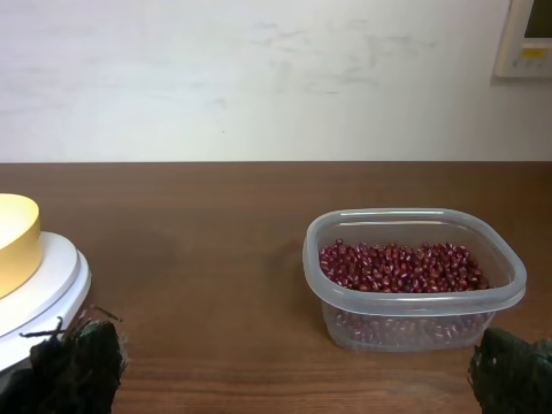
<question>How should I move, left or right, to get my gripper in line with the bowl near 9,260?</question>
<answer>Left.</answer>
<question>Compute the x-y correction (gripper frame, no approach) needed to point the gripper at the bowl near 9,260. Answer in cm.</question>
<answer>21.8 cm left; 8.0 cm down.</answer>
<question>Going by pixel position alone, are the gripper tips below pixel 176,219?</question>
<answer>Yes.</answer>
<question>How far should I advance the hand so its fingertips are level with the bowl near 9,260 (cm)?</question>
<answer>About 16.0 cm.</answer>
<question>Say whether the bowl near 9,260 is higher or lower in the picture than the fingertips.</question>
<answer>Higher.</answer>
